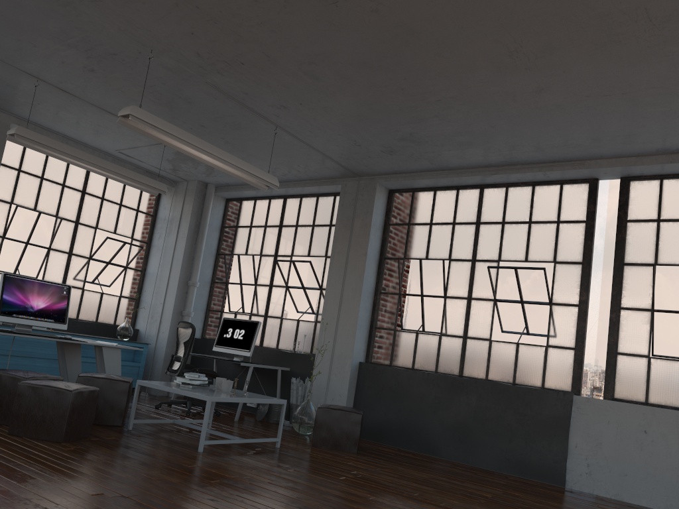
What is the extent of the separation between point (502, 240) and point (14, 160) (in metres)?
6.23

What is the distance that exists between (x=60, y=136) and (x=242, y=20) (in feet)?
14.8

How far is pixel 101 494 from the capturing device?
10.4ft

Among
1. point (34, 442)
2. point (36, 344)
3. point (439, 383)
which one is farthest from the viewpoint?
point (36, 344)

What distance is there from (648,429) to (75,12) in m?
6.06

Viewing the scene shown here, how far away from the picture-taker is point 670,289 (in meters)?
5.58

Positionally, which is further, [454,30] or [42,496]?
[454,30]

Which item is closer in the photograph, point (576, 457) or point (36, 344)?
point (576, 457)

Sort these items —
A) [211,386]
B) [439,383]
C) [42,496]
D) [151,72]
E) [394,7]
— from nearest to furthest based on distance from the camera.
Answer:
1. [42,496]
2. [394,7]
3. [151,72]
4. [211,386]
5. [439,383]

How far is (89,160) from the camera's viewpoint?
21.0ft

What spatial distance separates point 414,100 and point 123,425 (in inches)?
158

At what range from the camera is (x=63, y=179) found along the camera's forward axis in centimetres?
815

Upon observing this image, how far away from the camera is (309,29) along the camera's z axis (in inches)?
172

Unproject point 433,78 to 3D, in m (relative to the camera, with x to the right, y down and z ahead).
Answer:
(0.77, -1.58, 4.81)

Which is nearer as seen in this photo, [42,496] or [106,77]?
[42,496]

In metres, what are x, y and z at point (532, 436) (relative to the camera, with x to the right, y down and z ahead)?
(1.95, 1.67, 5.93)

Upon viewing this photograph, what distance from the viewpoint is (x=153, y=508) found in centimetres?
306

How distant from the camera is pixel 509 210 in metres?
6.74

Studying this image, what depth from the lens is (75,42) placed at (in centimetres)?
510

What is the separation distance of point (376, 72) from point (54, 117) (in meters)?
4.39

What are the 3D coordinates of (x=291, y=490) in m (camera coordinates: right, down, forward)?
(-0.32, 1.46, 3.90)

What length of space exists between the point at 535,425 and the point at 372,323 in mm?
2334

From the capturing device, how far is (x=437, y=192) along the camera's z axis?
24.0 feet
